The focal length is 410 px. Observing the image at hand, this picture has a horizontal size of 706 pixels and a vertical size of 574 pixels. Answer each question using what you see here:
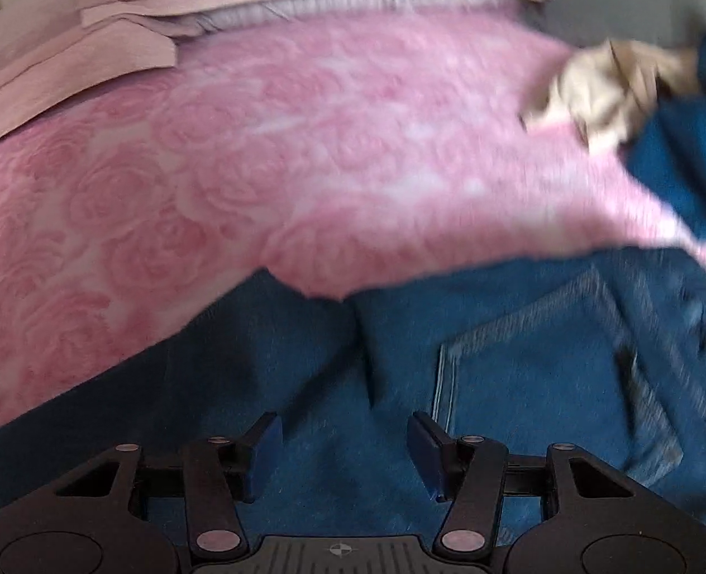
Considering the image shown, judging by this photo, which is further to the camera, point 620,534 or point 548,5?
point 548,5

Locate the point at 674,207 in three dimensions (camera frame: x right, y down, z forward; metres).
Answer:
(0.320, -0.088, 0.319)

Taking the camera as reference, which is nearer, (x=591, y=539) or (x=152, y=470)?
(x=591, y=539)

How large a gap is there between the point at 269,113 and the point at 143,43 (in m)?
0.306

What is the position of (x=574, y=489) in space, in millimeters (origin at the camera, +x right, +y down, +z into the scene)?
(45, 39, 67)

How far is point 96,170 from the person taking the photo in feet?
0.997

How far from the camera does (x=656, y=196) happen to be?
33.0 cm

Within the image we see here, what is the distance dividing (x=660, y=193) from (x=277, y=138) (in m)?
0.369

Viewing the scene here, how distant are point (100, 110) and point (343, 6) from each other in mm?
396

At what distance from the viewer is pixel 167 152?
31.4 centimetres

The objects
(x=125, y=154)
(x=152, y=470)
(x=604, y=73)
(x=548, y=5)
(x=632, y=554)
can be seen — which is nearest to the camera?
(x=632, y=554)

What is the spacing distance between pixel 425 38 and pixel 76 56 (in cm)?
48.2

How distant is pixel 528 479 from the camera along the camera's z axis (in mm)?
84

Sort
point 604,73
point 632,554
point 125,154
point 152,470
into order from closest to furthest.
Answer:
1. point 632,554
2. point 152,470
3. point 125,154
4. point 604,73

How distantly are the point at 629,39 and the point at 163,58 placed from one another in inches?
27.59

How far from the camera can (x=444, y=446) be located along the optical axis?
100mm

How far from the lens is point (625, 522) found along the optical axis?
5.3cm

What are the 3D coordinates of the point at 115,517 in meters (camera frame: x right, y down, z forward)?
(-0.041, 0.039, 0.055)

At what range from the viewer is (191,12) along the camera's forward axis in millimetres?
496

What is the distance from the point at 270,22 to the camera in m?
0.497

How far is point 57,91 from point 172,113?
0.830 ft

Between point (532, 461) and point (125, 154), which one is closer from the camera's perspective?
point (532, 461)

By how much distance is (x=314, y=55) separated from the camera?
16.70 inches
